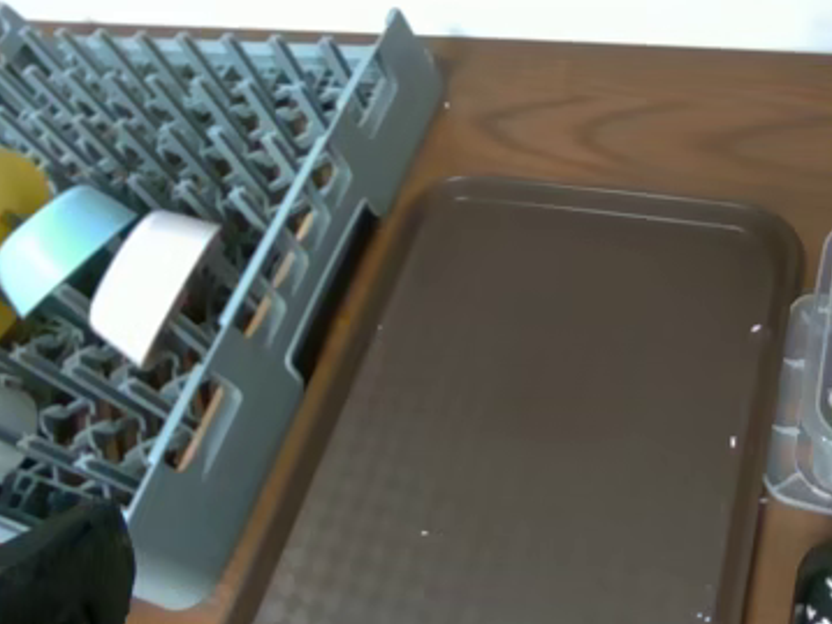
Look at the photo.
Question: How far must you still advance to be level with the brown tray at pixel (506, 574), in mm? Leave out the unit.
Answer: 271

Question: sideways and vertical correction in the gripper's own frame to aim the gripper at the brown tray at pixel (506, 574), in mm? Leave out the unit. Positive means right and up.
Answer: (7, -271)

